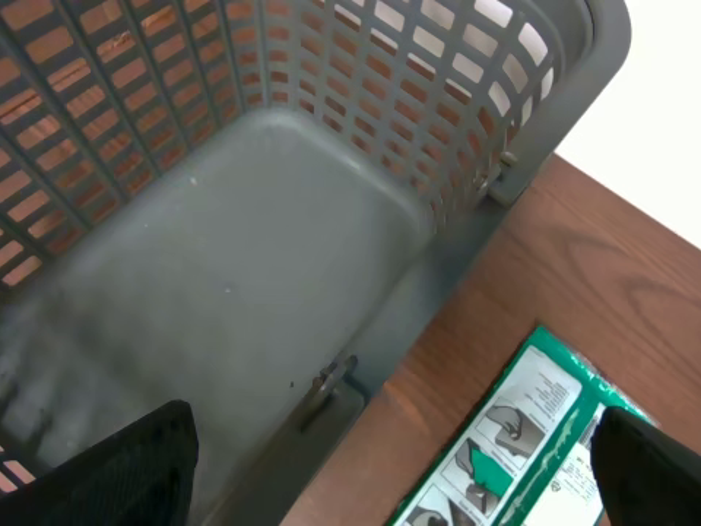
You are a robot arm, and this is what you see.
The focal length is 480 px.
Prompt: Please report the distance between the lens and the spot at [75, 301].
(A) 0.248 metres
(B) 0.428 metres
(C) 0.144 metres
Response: B

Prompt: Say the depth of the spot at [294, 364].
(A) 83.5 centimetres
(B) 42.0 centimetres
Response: B

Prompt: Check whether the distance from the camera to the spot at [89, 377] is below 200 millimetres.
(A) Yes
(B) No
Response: B

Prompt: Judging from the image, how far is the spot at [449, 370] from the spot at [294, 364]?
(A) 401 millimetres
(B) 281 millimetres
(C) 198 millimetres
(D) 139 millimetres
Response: D

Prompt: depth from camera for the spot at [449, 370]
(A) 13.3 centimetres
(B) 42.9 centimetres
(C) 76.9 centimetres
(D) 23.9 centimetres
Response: B

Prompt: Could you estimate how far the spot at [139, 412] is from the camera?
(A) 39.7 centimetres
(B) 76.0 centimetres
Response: A

